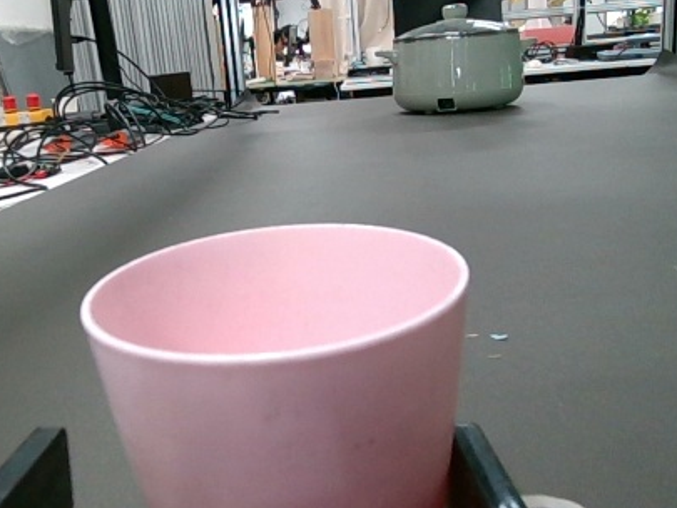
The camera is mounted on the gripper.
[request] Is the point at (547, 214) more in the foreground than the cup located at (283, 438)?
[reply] Nope
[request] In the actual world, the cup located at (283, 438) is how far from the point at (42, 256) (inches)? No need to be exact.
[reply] 17 in
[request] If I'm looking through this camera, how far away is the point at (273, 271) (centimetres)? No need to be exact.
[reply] 16 cm
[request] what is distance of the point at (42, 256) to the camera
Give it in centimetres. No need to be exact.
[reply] 47 cm
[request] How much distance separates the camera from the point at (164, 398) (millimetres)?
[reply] 103 mm
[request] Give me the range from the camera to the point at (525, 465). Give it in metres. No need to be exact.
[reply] 0.20 m
